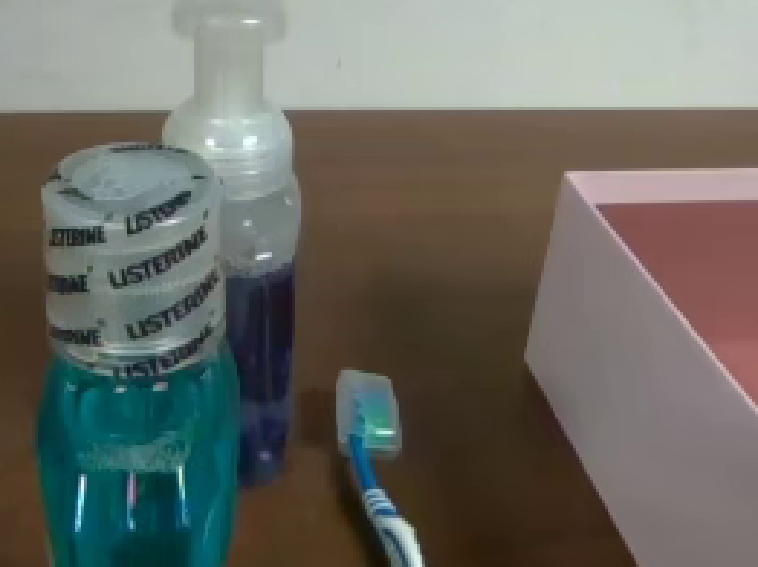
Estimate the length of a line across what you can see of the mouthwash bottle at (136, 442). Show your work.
Physical span ~ 3.6 cm
Edges: (36, 442), (235, 442)
Apparent span = 235 - 36 = 199 px
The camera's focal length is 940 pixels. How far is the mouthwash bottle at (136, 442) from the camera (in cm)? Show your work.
Distance = focal length * physical span / apparent span = 940 * 3.6 / 199 = 17.0 cm
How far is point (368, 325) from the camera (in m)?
0.432
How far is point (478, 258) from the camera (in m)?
0.490
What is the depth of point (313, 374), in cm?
39.7
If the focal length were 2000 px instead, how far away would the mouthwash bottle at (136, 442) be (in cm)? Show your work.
Distance = focal length * physical span / apparent span = 2000 * 3.6 / 199 = 36.2 cm
